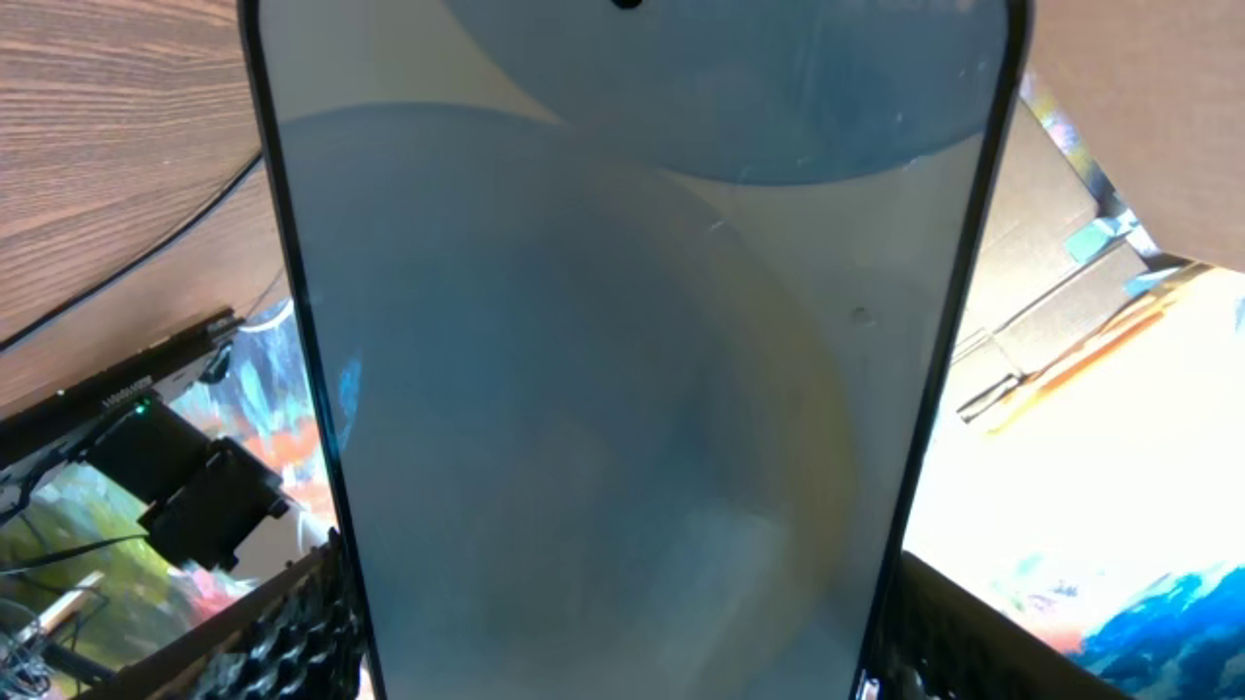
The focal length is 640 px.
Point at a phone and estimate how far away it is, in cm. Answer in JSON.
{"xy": [633, 201], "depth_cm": 6.9}
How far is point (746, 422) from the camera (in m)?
0.078
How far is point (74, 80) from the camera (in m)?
0.233
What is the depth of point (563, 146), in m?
0.067
